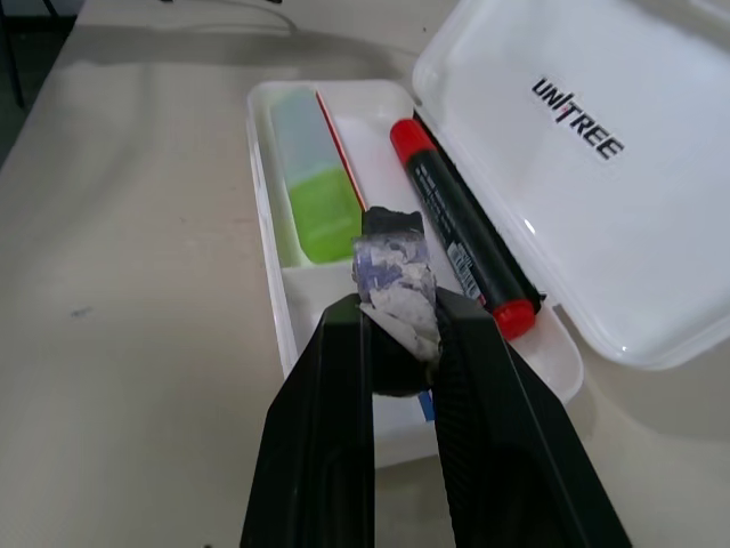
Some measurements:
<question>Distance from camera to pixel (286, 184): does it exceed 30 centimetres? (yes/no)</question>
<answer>No.</answer>
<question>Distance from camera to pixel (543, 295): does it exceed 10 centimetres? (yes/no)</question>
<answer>Yes.</answer>
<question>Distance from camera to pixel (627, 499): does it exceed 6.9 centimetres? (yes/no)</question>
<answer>Yes.</answer>
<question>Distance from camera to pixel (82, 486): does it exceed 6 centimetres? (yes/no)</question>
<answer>Yes.</answer>
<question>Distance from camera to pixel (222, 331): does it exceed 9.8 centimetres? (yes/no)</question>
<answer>Yes.</answer>
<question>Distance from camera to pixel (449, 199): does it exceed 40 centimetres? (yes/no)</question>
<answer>No.</answer>
